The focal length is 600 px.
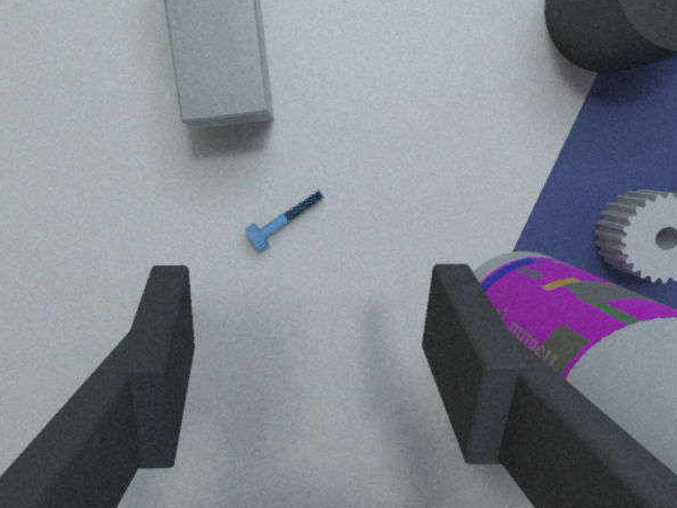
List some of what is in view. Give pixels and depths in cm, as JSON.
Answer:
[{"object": "gear", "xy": [640, 228], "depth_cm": 24.3}, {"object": "box", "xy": [219, 54], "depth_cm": 19.4}, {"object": "bottle", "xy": [645, 372], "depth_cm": 14.3}, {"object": "bolt", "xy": [279, 222], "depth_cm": 24.7}]

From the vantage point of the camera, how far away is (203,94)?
195 mm

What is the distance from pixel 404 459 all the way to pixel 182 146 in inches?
6.75

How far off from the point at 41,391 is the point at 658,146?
0.286m

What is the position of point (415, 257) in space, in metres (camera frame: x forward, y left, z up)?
(0.262, -0.033, -0.002)

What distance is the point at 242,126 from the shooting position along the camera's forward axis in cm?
24.7

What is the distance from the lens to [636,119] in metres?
0.257

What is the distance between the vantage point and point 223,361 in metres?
0.264

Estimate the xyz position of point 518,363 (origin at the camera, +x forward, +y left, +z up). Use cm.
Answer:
(11.2, -3.2, -2.0)

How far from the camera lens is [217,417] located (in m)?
0.268

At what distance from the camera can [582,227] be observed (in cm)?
26.4

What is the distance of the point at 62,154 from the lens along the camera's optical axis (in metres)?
0.244

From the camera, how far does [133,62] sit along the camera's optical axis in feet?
0.786

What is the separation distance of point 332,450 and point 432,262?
9.7 cm

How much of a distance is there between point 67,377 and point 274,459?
102 millimetres
